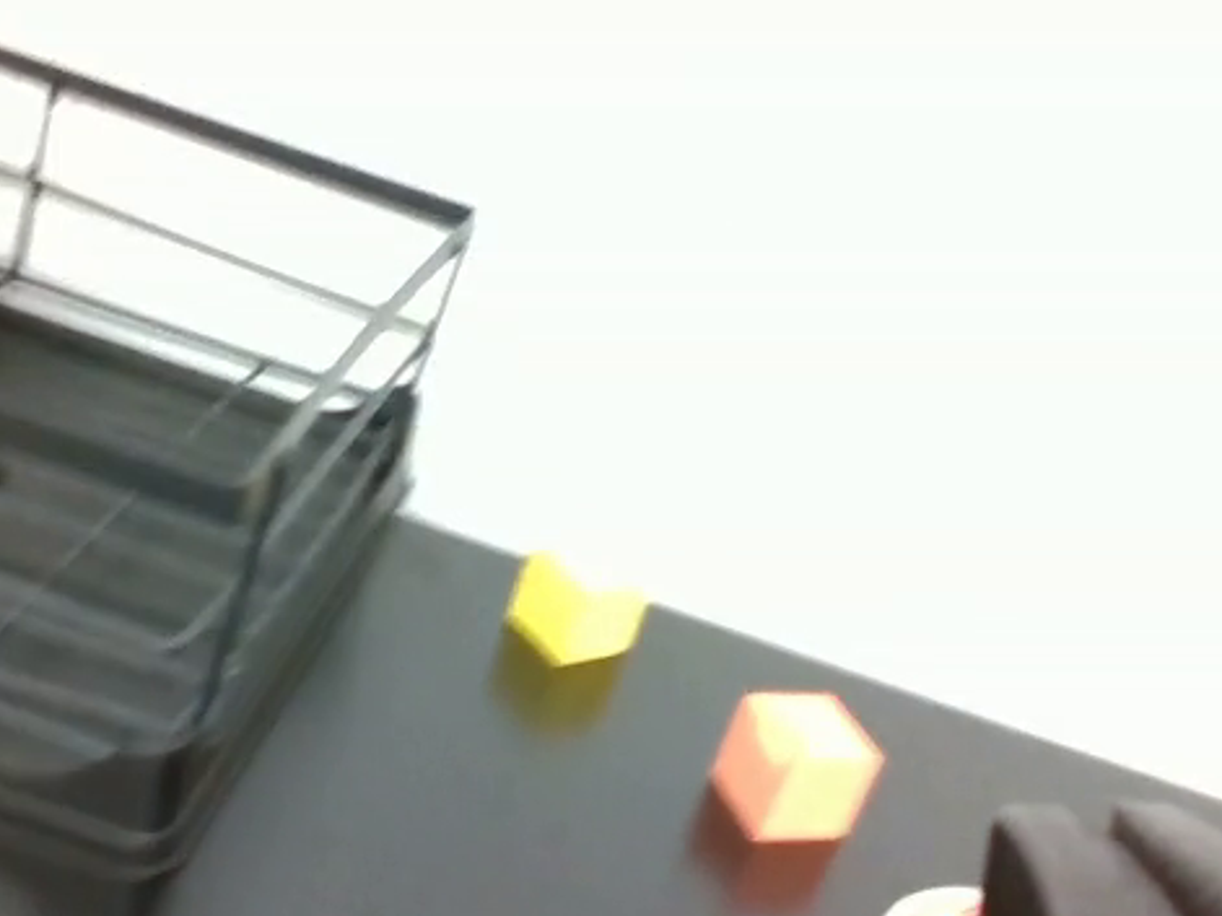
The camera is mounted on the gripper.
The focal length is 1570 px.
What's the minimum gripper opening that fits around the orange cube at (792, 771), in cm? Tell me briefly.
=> Edge to edge, the orange cube at (792, 771) spans 5.6 cm.
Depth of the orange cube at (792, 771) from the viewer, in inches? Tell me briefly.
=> The orange cube at (792, 771) is at a depth of 22.0 in.
